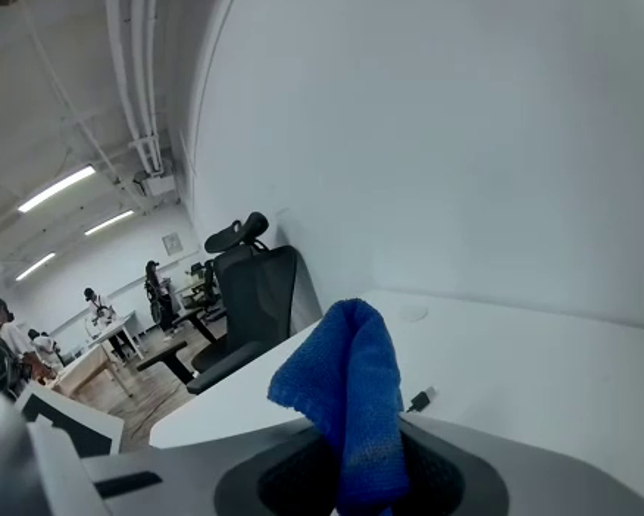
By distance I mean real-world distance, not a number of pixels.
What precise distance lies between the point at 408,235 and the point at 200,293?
386.2 cm

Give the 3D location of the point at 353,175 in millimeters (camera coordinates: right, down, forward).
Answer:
(69, -193, 510)

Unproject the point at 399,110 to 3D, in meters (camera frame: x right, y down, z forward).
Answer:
(0.126, -0.271, 0.357)

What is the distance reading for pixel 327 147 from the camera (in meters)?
0.555

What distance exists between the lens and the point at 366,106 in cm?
41.2

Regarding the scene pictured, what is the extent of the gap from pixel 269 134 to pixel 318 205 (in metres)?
0.352

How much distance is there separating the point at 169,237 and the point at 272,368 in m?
4.638

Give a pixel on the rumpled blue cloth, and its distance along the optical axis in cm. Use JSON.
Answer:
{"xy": [352, 400], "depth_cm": 7.9}

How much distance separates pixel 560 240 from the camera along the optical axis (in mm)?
196

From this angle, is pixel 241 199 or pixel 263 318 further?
pixel 241 199

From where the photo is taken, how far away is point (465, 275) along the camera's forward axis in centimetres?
34.7

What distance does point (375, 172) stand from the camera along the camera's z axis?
453mm

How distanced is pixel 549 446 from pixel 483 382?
0.328 feet

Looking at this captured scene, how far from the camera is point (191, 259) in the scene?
410.0 cm

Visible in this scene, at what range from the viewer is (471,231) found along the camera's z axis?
0.317 m

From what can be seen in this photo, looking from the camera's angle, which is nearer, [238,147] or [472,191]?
[472,191]

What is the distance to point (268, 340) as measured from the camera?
0.947 m

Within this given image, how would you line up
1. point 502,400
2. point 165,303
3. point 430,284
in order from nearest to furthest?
point 502,400 → point 430,284 → point 165,303
